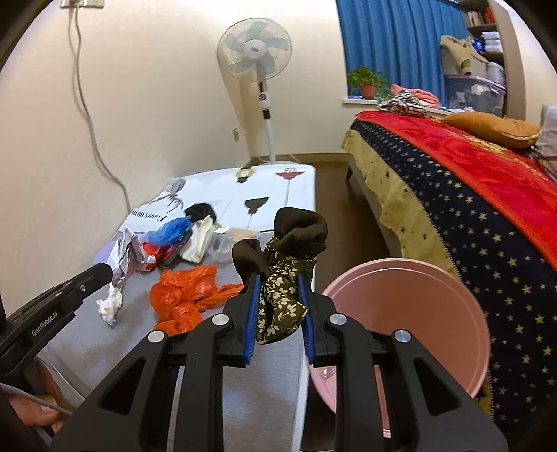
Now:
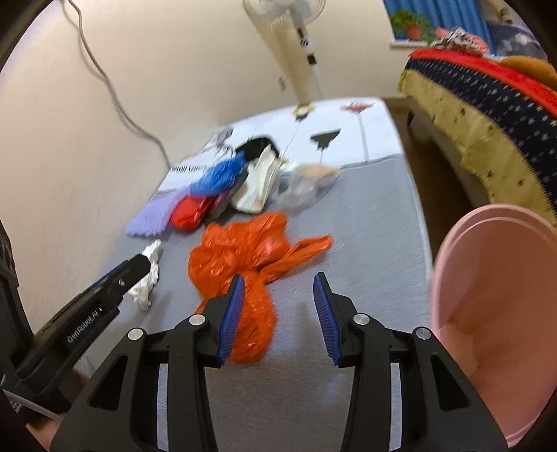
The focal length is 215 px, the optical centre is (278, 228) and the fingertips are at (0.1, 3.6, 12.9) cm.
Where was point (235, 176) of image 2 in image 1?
[183, 233]
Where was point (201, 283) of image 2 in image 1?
[159, 307]
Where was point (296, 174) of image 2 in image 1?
[226, 237]
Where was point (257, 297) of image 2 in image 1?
[194, 319]
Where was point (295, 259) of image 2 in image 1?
[219, 297]
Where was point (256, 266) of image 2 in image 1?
[194, 300]
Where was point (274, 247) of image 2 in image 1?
[206, 288]
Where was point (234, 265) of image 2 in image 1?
[180, 298]
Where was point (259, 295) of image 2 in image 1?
[196, 318]
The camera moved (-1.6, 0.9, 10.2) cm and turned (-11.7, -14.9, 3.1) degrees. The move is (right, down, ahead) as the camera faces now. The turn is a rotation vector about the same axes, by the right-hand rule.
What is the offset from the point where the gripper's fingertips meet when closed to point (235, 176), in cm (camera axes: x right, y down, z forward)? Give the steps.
Same point in image 1: (183, 233)
Lens distortion: too large to triangulate
Estimated depth ≈ 27.1 cm
Right of the camera ≈ -5.6 cm
Down from the camera ≈ -6.9 cm
From the fingertips = (right, down, depth) − fingertips = (-5.6, -6.9, 27.1) − (0.1, 3.6, 12.9) = (-5.7, -10.5, 14.2) cm
Between the fingers? no
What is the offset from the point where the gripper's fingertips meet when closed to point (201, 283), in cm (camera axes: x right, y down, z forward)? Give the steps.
Same point in image 1: (159, 307)
Lens distortion: too large to triangulate
Estimated depth ≈ 15.9 cm
Right of the camera ≈ -6.1 cm
Down from the camera ≈ 4.3 cm
From the fingertips = (right, down, depth) − fingertips = (-6.1, 4.3, 15.9) − (0.1, 3.6, 12.9) = (-6.2, 0.7, 3.0) cm
Between the fingers? no
